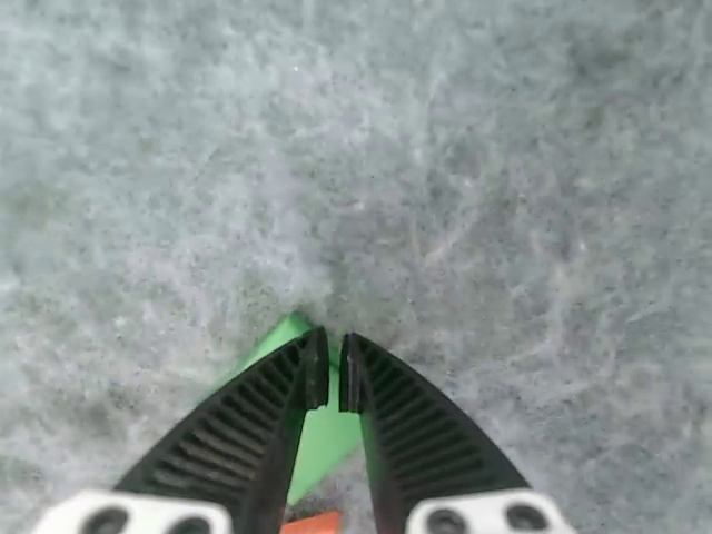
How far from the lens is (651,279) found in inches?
5.05

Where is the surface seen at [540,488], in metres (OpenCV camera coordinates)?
(0.048, 0.062, 0.141)

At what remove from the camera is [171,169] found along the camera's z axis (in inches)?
4.70

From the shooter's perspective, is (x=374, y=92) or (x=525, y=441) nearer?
(x=374, y=92)

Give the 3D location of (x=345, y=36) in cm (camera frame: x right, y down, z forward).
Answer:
(-0.5, -5.3, 11.5)

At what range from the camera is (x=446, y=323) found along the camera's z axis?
0.129 metres

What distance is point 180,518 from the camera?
2.78 inches

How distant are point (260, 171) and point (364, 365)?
0.170ft

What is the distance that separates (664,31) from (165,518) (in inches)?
5.49

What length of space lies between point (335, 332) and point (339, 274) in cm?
1.5

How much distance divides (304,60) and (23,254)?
83 mm

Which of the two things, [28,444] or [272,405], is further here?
[28,444]

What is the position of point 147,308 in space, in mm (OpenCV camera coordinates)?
(-55, 10, 127)

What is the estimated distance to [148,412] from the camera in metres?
0.133

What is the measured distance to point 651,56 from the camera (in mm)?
117

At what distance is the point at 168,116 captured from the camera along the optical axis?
0.117 meters

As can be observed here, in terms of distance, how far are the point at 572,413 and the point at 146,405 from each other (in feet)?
0.373

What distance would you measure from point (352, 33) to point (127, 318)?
0.290 ft

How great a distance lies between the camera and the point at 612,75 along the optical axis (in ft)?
0.385

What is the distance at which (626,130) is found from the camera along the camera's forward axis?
0.120 metres
